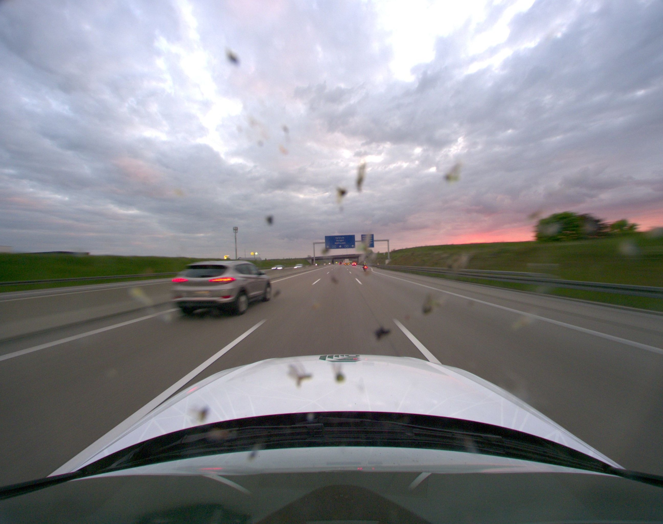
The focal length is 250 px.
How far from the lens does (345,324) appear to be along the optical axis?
6.05 metres

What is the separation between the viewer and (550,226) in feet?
164

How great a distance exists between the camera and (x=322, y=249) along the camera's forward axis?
246 feet

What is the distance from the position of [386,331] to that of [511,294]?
8775 millimetres

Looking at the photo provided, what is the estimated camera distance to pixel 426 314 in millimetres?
7113

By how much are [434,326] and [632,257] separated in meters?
13.6

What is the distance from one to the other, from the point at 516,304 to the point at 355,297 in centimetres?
578

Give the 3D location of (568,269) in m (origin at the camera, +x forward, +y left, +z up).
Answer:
(13.96, -13.11, -0.51)

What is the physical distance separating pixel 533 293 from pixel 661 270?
4.50 m

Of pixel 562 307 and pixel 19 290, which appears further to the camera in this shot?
pixel 19 290

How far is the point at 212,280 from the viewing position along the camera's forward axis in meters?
6.00

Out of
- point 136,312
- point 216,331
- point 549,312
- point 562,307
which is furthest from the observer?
point 562,307

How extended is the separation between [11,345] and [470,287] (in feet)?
55.7

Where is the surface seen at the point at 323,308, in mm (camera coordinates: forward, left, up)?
(8152, 411, -1561)

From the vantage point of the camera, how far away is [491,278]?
14.4 m

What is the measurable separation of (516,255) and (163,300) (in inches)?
937

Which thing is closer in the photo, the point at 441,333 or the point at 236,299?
the point at 441,333

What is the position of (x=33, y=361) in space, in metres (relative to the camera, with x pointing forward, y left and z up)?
(4.00, 4.89, -1.60)

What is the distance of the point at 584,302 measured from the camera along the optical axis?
8.79 metres

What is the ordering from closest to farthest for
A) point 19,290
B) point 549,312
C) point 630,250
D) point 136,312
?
1. point 136,312
2. point 549,312
3. point 630,250
4. point 19,290

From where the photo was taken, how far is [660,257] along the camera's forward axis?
10647 mm

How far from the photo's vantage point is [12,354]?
4.32 m

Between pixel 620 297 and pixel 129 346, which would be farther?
pixel 620 297
